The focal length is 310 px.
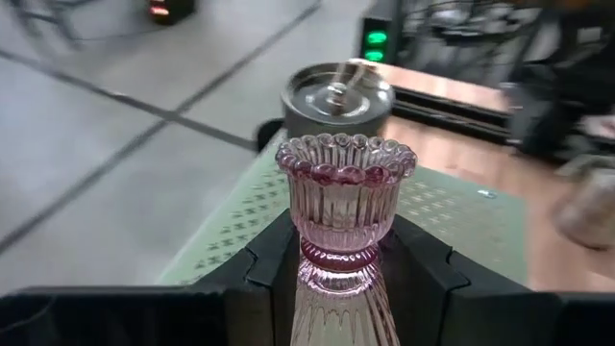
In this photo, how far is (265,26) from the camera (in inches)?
117.12

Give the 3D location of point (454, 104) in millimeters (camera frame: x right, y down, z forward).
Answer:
(274, -136, 588)

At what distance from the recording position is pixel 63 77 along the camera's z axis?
92.24 inches

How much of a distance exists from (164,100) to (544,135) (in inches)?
85.64

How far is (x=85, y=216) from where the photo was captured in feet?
4.800

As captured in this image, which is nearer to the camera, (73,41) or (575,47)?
(575,47)

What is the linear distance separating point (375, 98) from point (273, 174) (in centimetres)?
11.2

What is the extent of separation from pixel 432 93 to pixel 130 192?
1505 millimetres

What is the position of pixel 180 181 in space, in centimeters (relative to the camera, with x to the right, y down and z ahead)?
(-67.7, 2.7, 161.9)

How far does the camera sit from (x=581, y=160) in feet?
1.300

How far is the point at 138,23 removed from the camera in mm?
2994

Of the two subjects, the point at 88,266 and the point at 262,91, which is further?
the point at 262,91

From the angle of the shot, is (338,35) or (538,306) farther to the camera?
(338,35)

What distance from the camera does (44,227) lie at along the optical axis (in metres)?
1.420

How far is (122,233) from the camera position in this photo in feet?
4.603

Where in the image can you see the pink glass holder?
(345,196)

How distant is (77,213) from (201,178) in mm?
589

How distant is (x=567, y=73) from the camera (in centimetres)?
42.4
